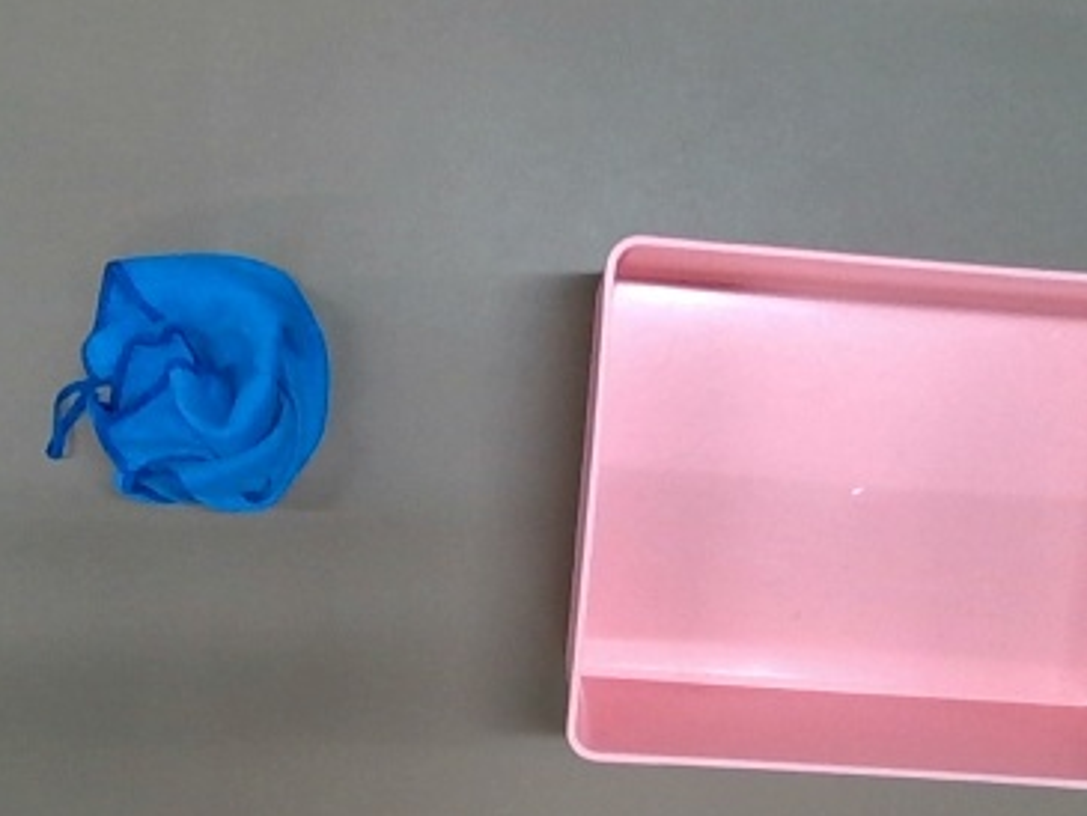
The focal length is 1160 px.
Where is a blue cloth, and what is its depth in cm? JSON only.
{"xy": [206, 352], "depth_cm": 59.3}
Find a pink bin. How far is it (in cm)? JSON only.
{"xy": [927, 516], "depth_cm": 63.0}
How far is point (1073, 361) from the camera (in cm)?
62.1
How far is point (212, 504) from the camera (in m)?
0.575
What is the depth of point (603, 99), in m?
0.602
